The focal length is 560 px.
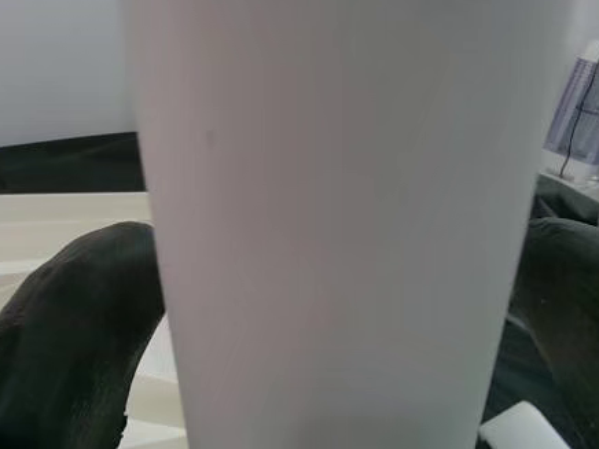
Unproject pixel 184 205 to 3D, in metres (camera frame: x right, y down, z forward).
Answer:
(-0.012, -0.002, 0.060)

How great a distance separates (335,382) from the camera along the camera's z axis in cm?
6.1

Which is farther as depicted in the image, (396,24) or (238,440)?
(238,440)

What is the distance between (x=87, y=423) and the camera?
0.07m

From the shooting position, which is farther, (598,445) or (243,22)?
(598,445)

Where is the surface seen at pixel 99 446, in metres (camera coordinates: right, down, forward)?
(-0.024, 0.027, 0.068)

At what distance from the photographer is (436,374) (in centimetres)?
6.3

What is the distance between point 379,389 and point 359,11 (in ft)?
0.13

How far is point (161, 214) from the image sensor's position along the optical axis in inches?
2.54

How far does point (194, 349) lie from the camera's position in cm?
7.0

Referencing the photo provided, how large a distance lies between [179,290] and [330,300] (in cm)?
2.1

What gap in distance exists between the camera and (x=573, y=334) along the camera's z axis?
77mm

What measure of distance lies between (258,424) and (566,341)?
45 mm

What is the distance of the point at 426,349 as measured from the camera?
2.41 inches

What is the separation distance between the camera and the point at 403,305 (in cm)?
5.8

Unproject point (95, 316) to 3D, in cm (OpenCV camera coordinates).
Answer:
(-2.6, 1.2, 7.0)

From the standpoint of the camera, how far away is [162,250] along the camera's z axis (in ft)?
0.22

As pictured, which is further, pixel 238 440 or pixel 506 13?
pixel 238 440

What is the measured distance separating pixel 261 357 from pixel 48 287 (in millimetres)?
28
